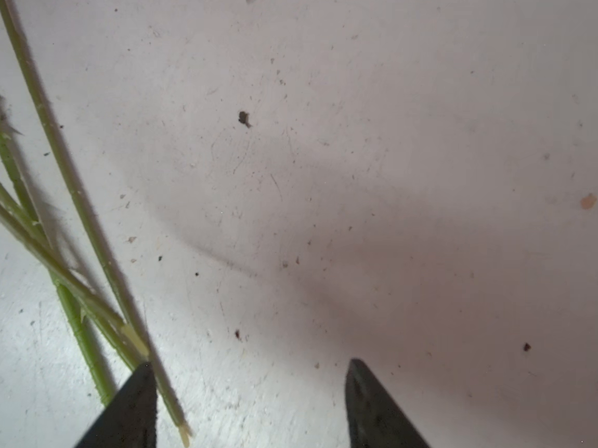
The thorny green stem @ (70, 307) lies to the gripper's left.
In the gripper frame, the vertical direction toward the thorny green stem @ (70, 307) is down.
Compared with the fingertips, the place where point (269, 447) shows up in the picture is lower.
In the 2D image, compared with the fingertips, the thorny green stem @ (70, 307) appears higher.
